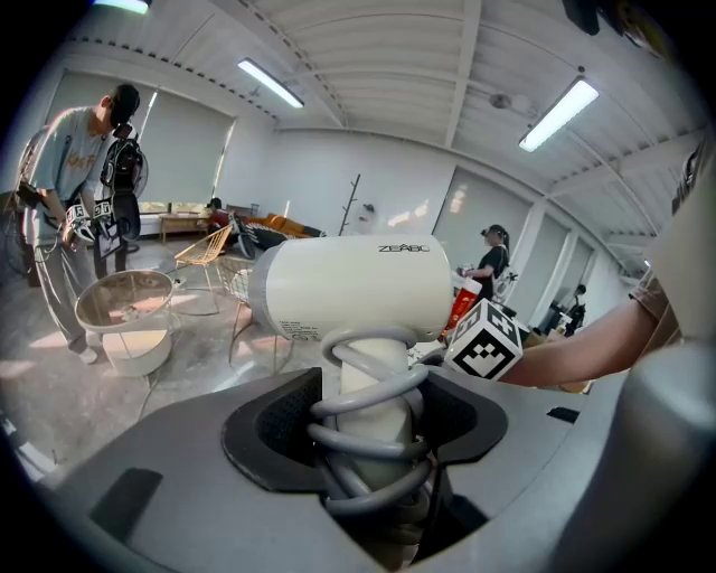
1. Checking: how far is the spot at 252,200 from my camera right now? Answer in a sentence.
Measured from the camera, the spot at 252,200 is 3.42 metres away.
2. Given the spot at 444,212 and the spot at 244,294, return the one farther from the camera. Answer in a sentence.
From the camera's viewpoint, the farther of the spot at 444,212 and the spot at 244,294 is the spot at 444,212.
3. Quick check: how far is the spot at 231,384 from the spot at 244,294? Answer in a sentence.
The spot at 231,384 and the spot at 244,294 sit about 0.55 metres from each other.
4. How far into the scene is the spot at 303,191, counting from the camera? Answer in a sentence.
As far as I can tell, the spot at 303,191 is 3.19 metres from the camera.
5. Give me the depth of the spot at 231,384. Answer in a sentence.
The camera's distance to the spot at 231,384 comes out to 0.77 metres.
